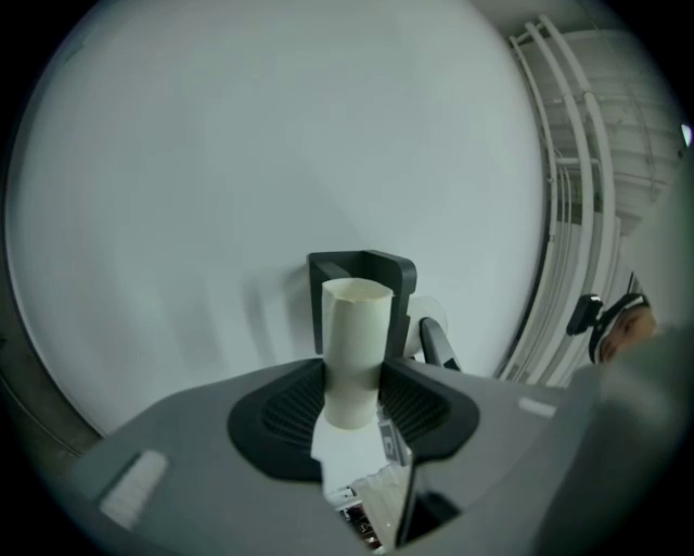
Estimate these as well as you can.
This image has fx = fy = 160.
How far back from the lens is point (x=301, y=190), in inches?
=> 7.2
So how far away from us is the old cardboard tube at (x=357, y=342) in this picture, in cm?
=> 8.1
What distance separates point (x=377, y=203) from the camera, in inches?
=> 8.5
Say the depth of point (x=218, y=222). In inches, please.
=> 6.2
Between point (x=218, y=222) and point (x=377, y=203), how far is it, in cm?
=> 20.7
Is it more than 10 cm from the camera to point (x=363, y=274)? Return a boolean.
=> true
